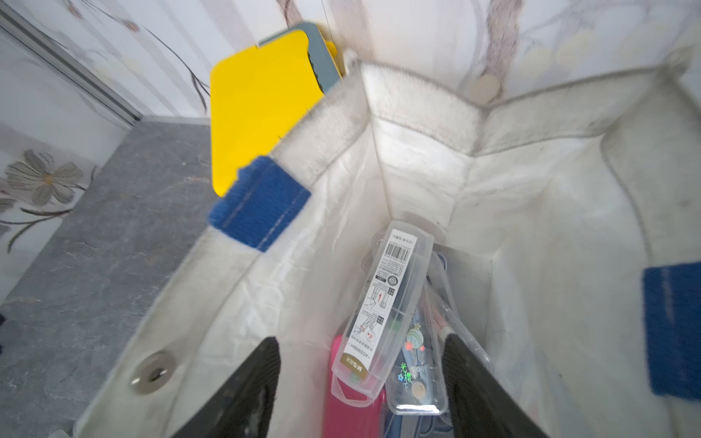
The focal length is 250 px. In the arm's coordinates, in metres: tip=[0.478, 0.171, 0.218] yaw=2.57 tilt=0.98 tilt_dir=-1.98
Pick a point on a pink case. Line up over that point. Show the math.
Pink case: pixel (352, 417)
Going straight down, the gripper lands at: (389, 354)
Offset right in the picture ≈ -0.035 m
Offset up in the picture ≈ -0.042 m
Picture right, in the arm's axes = (cos(yaw), sin(yaw)) = (cos(2.57), sin(2.57)) = (-0.841, 0.541)
Picture up, in the arm's axes = (-sin(yaw), cos(yaw)) = (-0.541, -0.841)
Move = offset right · picture right + offset up · picture up = -0.035 · (-0.841, 0.541) + (-0.042) · (-0.541, -0.841) = (0.052, 0.016) m
New position = tip + move = (0.478, 0.171) + (0.052, 0.016) = (0.530, 0.187) m
Distance to move = √(0.052² + 0.016²) = 0.054 m
Lined up to begin with (within 0.02 m)? 0.054 ≥ 0.02, so no
